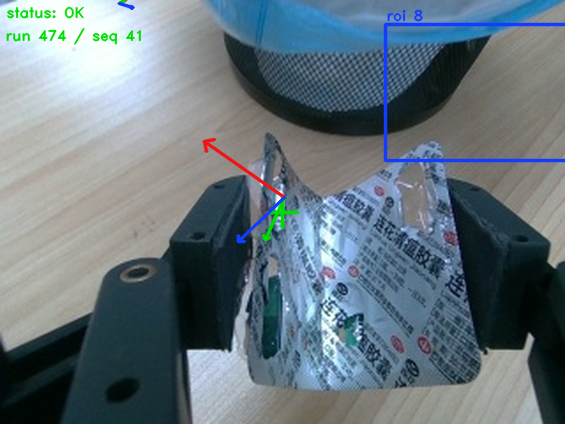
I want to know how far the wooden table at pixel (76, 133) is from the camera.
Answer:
Its depth is about 26.1 cm.
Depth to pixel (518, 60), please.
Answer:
It's roughly 30.8 cm from the lens.
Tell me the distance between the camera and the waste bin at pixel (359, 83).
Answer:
23.7 cm, roughly.
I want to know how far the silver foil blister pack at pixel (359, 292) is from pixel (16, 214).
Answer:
approx 21.8 cm
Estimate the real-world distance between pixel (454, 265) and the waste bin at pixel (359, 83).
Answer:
That's roughly 17.7 cm.
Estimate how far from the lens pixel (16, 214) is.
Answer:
It's about 23.2 cm away.
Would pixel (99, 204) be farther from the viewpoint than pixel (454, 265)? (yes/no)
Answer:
Yes.
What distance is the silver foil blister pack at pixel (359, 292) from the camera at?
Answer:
The camera is 9.6 cm from the silver foil blister pack at pixel (359, 292).
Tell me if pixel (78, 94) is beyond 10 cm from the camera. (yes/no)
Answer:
Yes.
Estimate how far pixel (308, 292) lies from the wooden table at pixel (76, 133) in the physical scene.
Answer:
22.8 cm
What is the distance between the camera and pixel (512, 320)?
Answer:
Approximately 7.8 cm.
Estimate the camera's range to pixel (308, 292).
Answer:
About 9.5 cm from the camera.
